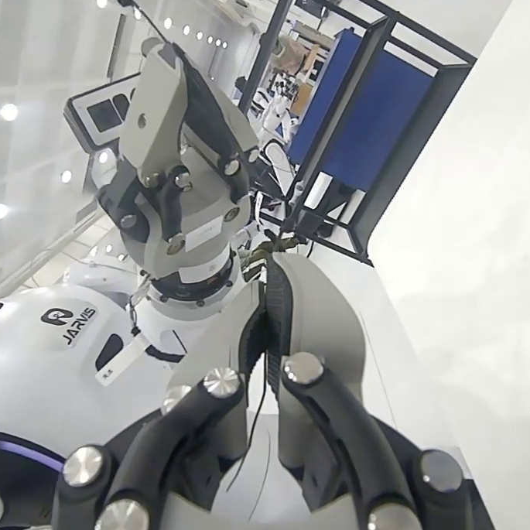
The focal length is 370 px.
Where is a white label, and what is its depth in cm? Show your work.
Position in the image: (197, 237)
Opposite edges: (185, 244), (222, 223)
Size in the image = √((222 − 185)² + (244 − 223)²) = 43 px
Actual size ≈ 2.5 cm
Distance from the camera = focal length × actual size ÷ size in the image = 370 × 2.5 ÷ 43 = 21.5 cm
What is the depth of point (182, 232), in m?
0.19
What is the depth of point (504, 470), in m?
0.35
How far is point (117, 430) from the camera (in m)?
0.41
